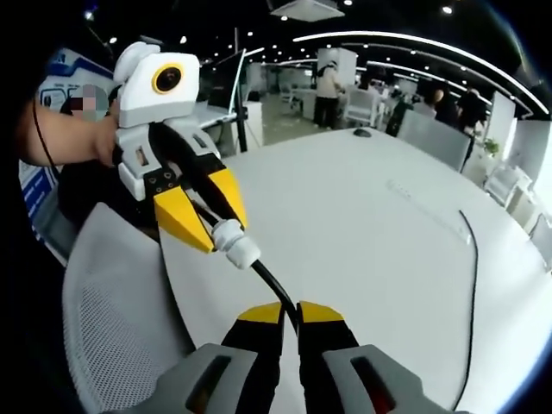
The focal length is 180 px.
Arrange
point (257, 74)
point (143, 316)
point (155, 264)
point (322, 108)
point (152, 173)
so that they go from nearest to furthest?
point (152, 173) → point (143, 316) → point (155, 264) → point (322, 108) → point (257, 74)

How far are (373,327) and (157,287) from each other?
13.85 inches

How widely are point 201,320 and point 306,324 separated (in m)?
0.215

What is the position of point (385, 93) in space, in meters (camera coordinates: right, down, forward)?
(1.977, -2.361, 2.576)

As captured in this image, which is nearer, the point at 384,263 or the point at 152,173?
the point at 152,173

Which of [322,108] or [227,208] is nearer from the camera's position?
[227,208]

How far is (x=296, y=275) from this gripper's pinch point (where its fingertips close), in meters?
0.153

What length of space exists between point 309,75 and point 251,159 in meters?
5.130

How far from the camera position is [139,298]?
19.3 centimetres

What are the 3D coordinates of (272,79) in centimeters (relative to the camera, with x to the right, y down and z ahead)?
(-31.9, -390.1, 423.5)

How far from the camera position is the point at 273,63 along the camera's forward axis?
3.940 meters

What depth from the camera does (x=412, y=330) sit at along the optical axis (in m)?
0.181

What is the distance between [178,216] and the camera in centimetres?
9.6

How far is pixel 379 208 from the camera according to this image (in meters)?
0.393

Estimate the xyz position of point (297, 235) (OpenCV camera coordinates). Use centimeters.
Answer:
(2.6, 3.9, 33.6)

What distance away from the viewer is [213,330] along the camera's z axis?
202 millimetres

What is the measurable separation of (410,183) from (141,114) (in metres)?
0.660

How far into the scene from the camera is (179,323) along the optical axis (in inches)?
8.38

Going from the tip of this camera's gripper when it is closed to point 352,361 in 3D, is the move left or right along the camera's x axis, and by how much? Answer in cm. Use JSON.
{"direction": "right", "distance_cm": 1.9}

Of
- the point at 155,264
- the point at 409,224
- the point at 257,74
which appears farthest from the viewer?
the point at 257,74

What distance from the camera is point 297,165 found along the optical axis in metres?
0.545

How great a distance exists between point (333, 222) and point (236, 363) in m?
0.340

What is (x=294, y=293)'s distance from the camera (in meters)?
0.250

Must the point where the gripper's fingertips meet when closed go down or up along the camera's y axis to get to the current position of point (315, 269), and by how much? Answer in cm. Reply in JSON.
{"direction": "down", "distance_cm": 2.7}

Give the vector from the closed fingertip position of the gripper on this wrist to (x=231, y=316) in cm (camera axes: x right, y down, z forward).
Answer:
(-7.8, 8.3, 9.5)

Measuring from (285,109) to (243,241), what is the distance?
509.9 cm
